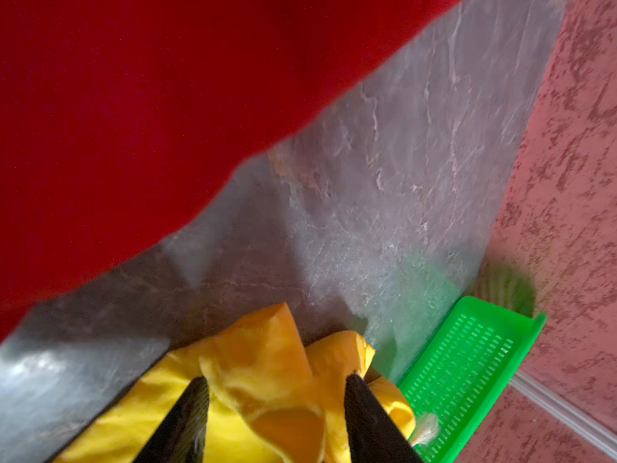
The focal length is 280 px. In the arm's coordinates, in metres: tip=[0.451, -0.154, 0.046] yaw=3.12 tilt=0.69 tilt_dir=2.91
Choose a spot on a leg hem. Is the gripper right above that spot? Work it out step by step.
Leg hem: pixel (269, 343)
Going straight down, the gripper lands at: (274, 394)
Offset right in the image ≈ 0.006 m
Offset up in the image ≈ 0.011 m
Image right, in the arm's axes = (cos(yaw), sin(yaw)) = (cos(3.12), sin(3.12)) = (-1.000, 0.022)
Image up, in the arm's axes = (-sin(yaw), cos(yaw)) = (-0.022, -1.000)
Move = offset right × image right + offset up × image up = 0.006 × (-1.000, 0.022) + 0.011 × (-0.022, -1.000) = (-0.006, -0.011) m
Goal = tip + move = (0.451, -0.154) + (-0.006, -0.011) = (0.445, -0.165) m
Distance to move = √((-0.006)² + (-0.011)²) = 0.013 m
Lined up (within 0.02 m)? 0.013 < 0.02, so yes
